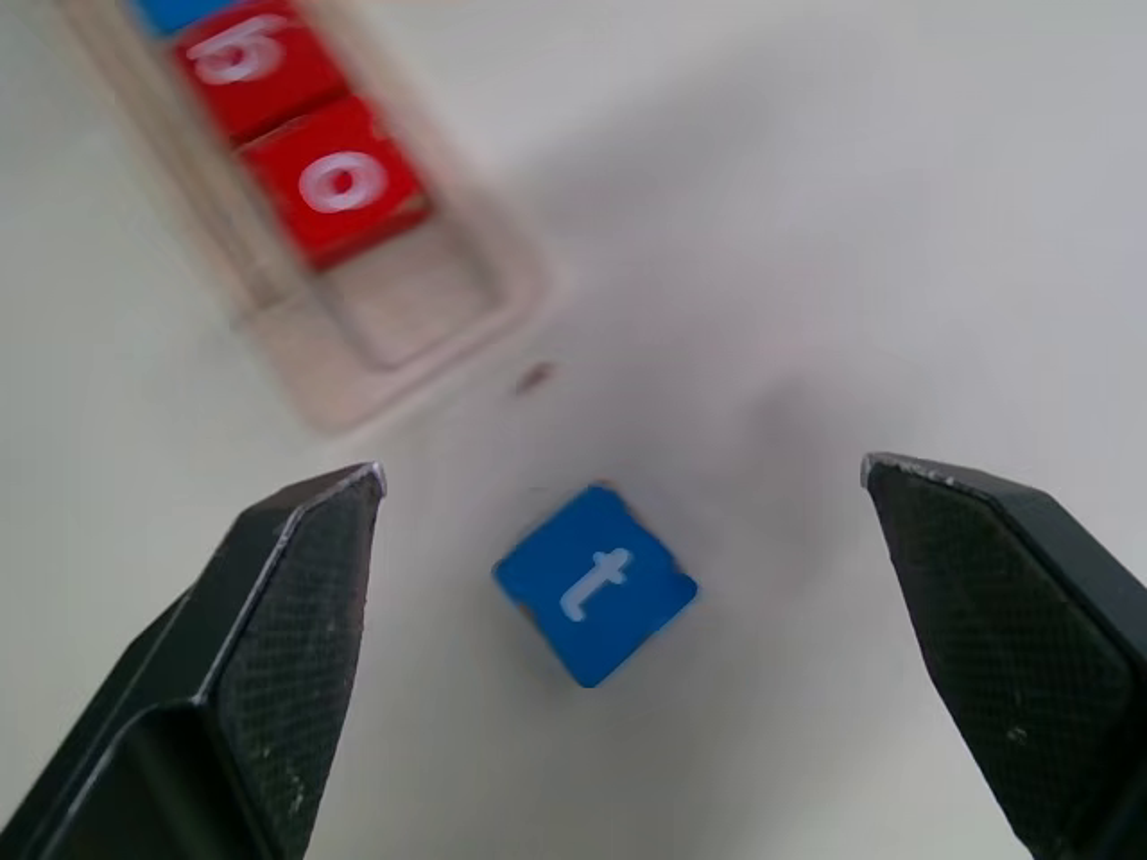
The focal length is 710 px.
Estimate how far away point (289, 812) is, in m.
0.067
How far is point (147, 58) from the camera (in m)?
0.167
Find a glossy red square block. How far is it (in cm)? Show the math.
Pixel: (260, 70)
Opposite edges: (199, 94), (317, 35)
Size in the image = sqrt((317 - 199)^2 + (94 - 35)^2) = 132 px
True size: about 3.0 cm
Depth = focal length * true size / size in the image = 710 * 3.0 / 132 = 16.1 cm
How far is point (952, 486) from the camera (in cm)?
8.1
